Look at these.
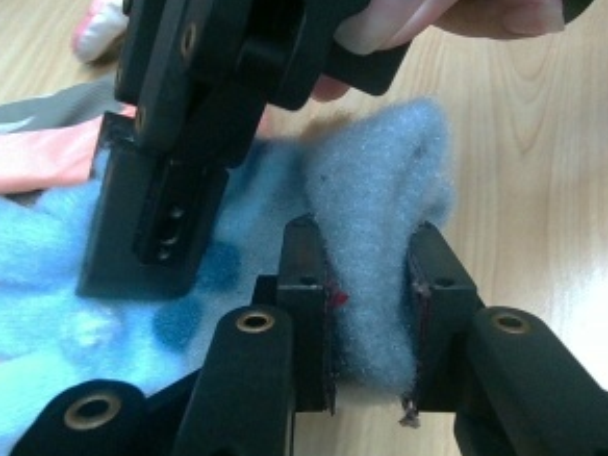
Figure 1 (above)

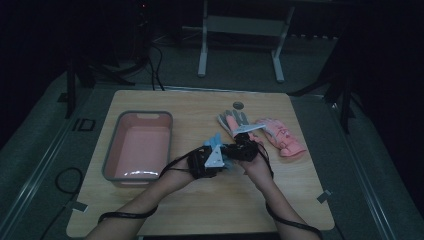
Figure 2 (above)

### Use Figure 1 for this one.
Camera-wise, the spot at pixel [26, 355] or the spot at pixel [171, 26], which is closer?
The spot at pixel [171, 26] sits closer.

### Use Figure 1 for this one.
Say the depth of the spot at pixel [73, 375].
Roughly 11.3 cm.

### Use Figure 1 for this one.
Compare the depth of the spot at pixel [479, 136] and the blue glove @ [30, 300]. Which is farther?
It would be the spot at pixel [479, 136].

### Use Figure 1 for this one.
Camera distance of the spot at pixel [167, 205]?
That's 9.0 cm.

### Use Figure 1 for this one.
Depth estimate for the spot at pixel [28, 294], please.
I'd say 10.7 cm.

